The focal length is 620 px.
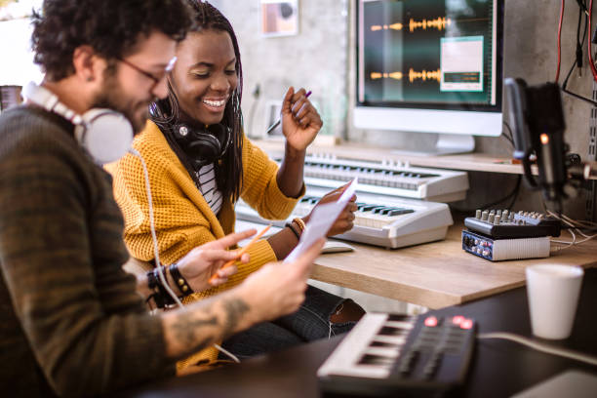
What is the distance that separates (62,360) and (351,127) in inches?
77.3

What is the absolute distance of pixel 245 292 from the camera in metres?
0.87

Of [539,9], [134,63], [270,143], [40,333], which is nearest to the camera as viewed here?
[40,333]

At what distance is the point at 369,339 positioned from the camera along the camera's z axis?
894mm

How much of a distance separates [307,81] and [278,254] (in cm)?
138

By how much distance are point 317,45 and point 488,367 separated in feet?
6.66

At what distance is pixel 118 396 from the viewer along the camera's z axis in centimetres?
81

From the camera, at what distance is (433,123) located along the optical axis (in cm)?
204

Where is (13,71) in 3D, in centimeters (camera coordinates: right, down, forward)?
(-141, -63, 305)

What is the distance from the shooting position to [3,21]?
3.06 meters

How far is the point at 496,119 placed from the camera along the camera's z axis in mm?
1861

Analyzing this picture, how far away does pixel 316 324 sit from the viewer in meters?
1.61

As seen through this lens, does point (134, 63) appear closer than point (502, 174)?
Yes

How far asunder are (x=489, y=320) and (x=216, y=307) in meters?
0.50

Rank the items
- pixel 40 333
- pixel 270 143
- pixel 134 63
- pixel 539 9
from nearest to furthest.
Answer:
pixel 40 333 → pixel 134 63 → pixel 539 9 → pixel 270 143

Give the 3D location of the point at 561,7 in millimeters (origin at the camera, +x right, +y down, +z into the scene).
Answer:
(780, -569, 1832)

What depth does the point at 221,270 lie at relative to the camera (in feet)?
3.77

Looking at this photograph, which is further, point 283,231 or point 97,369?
point 283,231

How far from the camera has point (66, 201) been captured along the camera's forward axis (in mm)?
782

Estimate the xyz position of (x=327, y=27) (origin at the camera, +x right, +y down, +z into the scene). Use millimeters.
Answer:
(122, -728, 2623)

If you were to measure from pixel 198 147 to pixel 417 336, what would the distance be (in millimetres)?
851

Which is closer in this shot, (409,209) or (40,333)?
(40,333)

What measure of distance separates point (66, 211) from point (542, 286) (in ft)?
2.35
